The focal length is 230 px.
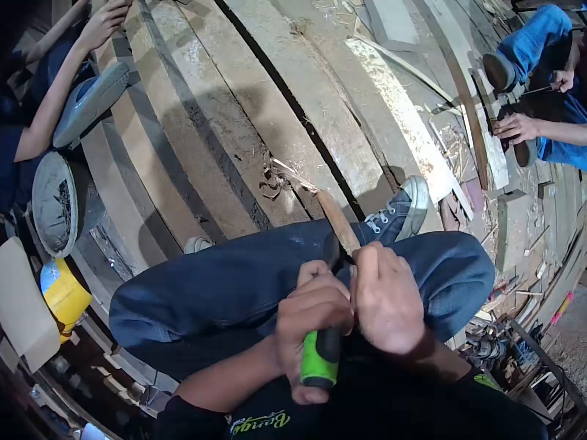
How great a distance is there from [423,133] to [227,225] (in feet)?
1.66

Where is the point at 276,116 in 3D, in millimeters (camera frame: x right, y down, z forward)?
(-34, -189, 382)

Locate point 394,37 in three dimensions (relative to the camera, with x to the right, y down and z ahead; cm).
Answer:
(22.4, -43.6, 36.2)

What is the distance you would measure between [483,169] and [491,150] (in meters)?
0.07

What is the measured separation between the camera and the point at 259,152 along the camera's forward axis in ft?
1.33

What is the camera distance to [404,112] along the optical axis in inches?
17.60

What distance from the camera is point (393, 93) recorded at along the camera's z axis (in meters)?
0.44

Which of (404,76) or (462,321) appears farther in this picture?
(404,76)

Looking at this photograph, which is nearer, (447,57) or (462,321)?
(462,321)

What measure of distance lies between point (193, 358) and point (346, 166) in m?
0.41

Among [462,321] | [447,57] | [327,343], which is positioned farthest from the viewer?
[447,57]

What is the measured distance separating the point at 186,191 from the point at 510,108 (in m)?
1.07

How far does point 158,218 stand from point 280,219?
0.36 meters

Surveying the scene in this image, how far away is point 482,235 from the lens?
56.6 centimetres

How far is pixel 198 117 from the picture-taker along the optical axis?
41.8 centimetres

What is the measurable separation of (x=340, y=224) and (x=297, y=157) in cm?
15.9

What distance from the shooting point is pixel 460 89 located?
43.4cm

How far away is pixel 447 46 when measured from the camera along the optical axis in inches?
15.02

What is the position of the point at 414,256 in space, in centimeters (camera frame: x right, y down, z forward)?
(15.5, 4.6, 25.9)

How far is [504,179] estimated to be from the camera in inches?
18.18

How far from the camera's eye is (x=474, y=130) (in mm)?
455

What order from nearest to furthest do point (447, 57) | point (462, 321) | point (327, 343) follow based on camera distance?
point (327, 343) < point (462, 321) < point (447, 57)

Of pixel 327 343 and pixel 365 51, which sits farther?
pixel 365 51
